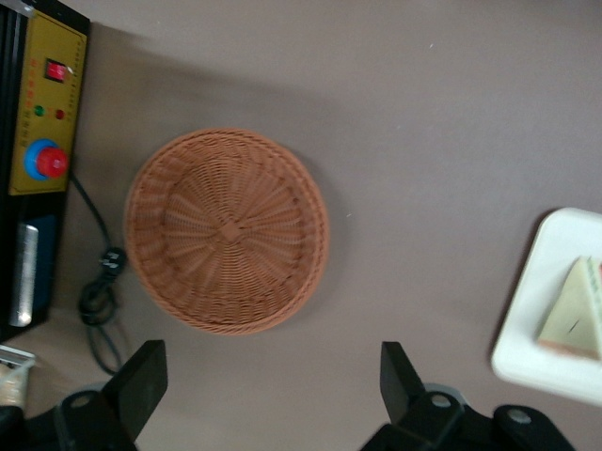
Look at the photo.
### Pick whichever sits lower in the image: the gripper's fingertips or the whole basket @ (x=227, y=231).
the gripper's fingertips

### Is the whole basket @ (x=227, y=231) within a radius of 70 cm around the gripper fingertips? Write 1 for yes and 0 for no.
1

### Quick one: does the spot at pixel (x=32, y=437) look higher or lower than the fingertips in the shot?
lower

